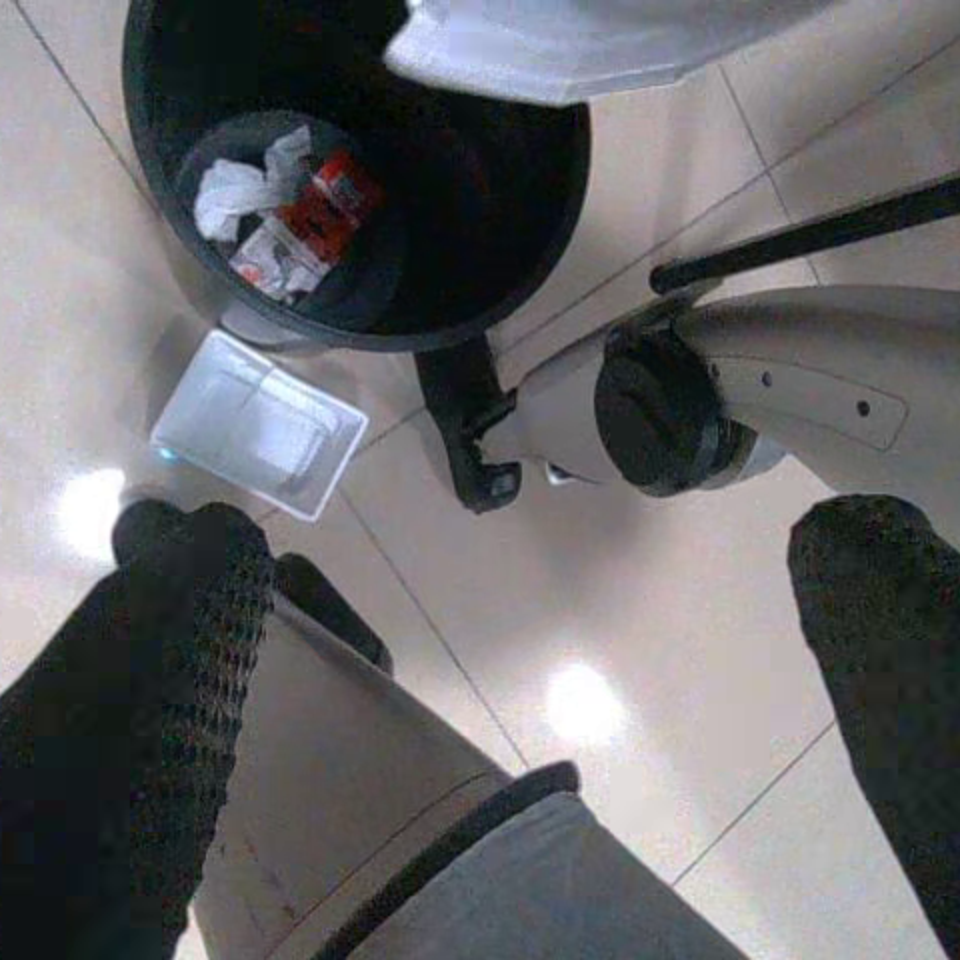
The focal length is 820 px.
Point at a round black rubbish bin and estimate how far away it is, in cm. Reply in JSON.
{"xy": [483, 179], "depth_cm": 57.2}
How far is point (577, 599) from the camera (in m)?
0.76
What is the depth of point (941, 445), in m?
0.25
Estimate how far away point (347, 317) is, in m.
0.64
